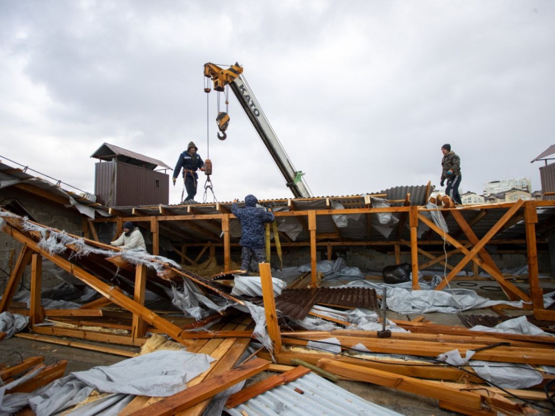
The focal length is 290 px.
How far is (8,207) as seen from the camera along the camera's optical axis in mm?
7032

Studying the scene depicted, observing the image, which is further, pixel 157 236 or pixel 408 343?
pixel 157 236

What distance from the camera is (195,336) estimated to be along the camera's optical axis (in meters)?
4.14

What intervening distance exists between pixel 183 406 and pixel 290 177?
796 centimetres

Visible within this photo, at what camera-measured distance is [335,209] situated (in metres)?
7.12

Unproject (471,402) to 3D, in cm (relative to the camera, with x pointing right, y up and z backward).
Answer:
(185, -186, -278)

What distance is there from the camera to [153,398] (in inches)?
98.3

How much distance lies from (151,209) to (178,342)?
16.0ft

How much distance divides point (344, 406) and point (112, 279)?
4.35 metres

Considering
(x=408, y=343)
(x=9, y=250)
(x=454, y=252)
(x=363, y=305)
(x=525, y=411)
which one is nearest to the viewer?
(x=525, y=411)

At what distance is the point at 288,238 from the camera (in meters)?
10.2

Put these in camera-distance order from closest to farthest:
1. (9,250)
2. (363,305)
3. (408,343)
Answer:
(408,343)
(363,305)
(9,250)

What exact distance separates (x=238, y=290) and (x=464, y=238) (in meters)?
8.71

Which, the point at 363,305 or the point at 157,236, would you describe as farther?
the point at 157,236

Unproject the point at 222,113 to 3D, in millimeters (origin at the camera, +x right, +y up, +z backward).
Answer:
(-1641, 2830, -8546)

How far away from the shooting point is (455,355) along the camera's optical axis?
3.46 m

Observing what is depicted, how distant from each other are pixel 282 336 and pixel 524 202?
229 inches

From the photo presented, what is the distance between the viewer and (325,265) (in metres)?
10.0

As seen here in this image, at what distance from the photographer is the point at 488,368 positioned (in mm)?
3285

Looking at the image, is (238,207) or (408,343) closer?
(408,343)

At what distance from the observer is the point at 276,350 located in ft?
12.3

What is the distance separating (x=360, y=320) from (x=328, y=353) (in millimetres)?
1412

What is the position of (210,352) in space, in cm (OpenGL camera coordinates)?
(-85, -183, -362)
